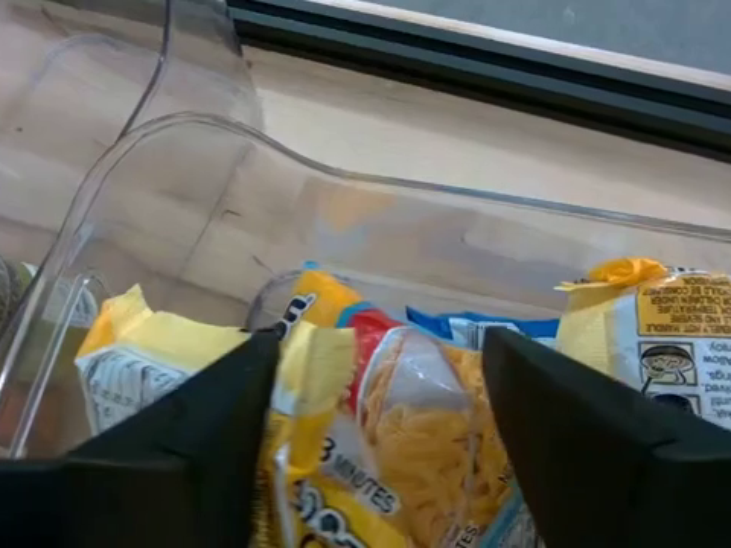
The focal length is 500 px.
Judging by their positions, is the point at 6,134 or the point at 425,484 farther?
the point at 6,134

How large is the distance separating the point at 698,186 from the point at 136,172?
0.261m

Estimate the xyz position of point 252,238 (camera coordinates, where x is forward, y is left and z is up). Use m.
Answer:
(0.233, 0.054, 0.017)

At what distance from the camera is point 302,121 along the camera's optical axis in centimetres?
24.6

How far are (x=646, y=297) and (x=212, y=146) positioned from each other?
20.7 cm

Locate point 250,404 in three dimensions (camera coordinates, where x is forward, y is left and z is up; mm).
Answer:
(78, 18, -21)

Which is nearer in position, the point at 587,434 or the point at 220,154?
the point at 587,434

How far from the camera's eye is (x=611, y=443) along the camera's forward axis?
7.1 cm

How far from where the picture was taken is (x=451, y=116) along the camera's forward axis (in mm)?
236

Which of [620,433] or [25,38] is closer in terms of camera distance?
[620,433]

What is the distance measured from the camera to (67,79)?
0.272 meters

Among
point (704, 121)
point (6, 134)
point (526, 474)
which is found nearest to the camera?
point (526, 474)

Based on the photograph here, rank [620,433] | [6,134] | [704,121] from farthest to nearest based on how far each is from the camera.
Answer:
[6,134] > [704,121] > [620,433]

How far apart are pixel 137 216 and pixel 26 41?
14.6 centimetres

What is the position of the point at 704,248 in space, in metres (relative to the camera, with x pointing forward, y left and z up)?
(0.205, -0.137, 0.010)

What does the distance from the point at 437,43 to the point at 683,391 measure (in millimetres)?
190

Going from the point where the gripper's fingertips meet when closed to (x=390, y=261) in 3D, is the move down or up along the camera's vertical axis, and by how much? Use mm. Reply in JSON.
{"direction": "up", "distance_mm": 23}

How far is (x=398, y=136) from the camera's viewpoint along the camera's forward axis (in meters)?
0.237

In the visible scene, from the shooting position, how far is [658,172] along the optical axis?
0.216 metres

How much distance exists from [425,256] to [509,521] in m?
0.118

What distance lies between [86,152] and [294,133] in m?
0.115

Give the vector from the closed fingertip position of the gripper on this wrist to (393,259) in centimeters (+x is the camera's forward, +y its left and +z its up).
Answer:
(11.2, -0.6, 2.4)

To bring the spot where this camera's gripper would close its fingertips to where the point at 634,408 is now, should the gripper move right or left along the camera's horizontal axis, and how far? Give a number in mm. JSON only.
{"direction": "right", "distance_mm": 33}

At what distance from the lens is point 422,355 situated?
128 mm

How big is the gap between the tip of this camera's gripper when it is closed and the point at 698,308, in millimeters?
68

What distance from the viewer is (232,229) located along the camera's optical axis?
0.235m

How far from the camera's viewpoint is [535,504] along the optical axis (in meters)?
0.095
